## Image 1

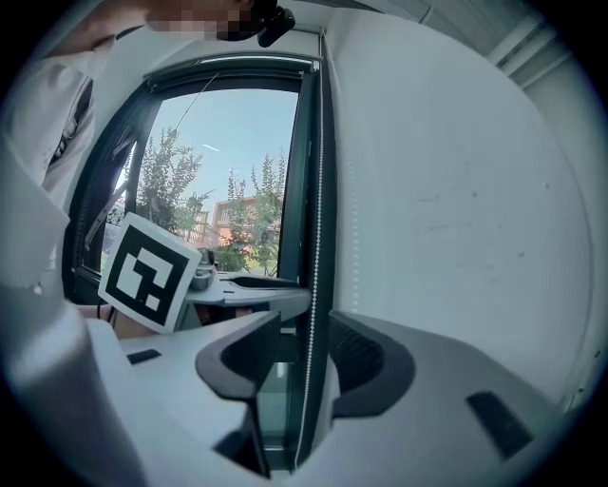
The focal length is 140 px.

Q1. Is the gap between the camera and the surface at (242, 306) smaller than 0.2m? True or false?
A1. True

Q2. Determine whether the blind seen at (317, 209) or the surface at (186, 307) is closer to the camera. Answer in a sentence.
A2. Of the two, the blind seen at (317, 209) and the surface at (186, 307), the one nearest the camera is the surface at (186, 307).

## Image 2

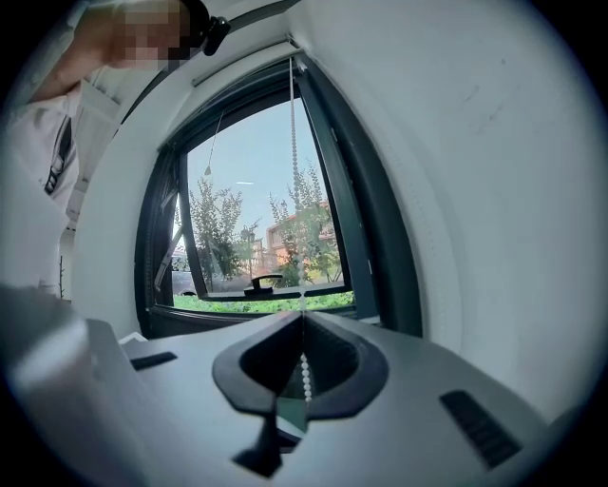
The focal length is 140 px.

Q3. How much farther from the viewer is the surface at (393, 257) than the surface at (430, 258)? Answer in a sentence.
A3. The surface at (393, 257) is farther from the camera than the surface at (430, 258) by 0.042m.

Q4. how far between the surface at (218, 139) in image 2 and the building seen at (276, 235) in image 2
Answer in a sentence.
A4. The surface at (218, 139) in image 2 and the building seen at (276, 235) in image 2 sit about 0.550m from each other.

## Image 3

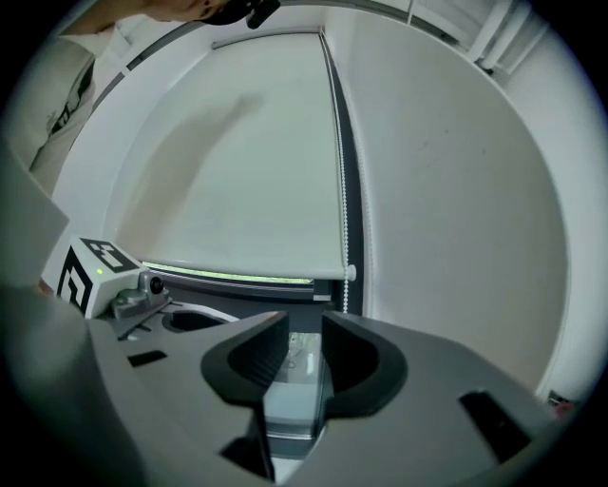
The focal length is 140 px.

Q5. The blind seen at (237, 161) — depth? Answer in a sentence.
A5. The distance between the camera and the blind seen at (237, 161) comes out to 0.247m.

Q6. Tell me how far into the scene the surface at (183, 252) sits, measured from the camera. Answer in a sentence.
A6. From where the picture was taken, the surface at (183, 252) is about 0.215m away.

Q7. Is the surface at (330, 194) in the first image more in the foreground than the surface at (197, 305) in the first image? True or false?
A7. False

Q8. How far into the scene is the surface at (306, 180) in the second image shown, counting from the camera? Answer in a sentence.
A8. The camera is separated from the surface at (306, 180) in the second image shown by 0.453m.

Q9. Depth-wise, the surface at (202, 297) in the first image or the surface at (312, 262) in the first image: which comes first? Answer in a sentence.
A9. Of the surface at (202, 297) in the first image and the surface at (312, 262) in the first image, the shallower in depth is the surface at (202, 297) in the first image.

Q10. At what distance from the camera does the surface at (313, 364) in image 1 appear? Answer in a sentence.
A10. In camera coordinates, the surface at (313, 364) in image 1 has a depth of 0.187m.

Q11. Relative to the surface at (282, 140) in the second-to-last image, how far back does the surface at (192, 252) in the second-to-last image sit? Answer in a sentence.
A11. The distance from the camera to the surface at (192, 252) in the second-to-last image minus the distance to the surface at (282, 140) in the second-to-last image comes out to 0.106m.

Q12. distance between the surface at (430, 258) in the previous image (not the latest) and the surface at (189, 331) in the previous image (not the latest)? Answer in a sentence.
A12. The surface at (189, 331) in the previous image (not the latest) lies at a distance from the surface at (430, 258) in the previous image (not the latest) of about 0.516m.

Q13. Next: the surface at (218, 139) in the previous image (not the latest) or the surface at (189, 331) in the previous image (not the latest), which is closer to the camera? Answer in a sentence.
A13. Of the surface at (189, 331) in the previous image (not the latest) and the surface at (218, 139) in the previous image (not the latest), the one nearer the lens is the surface at (189, 331) in the previous image (not the latest).

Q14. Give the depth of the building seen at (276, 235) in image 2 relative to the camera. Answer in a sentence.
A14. The building seen at (276, 235) in image 2 sits 0.494m from the camera.

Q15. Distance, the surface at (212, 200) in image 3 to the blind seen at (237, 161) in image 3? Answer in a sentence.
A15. Measured point to point, the surface at (212, 200) in image 3 and the blind seen at (237, 161) in image 3 are 0.092m apart.

